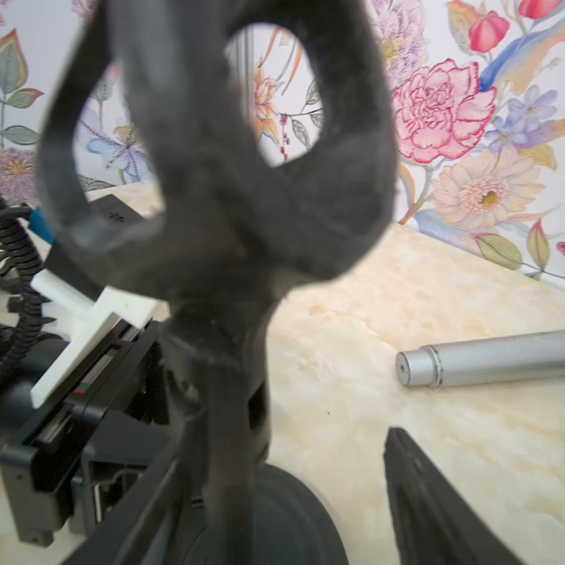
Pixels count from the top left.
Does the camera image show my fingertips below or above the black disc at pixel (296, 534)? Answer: Above.
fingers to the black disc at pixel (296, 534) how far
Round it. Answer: 10 centimetres.
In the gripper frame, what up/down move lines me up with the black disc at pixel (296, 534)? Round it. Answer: Down by 10 centimetres.
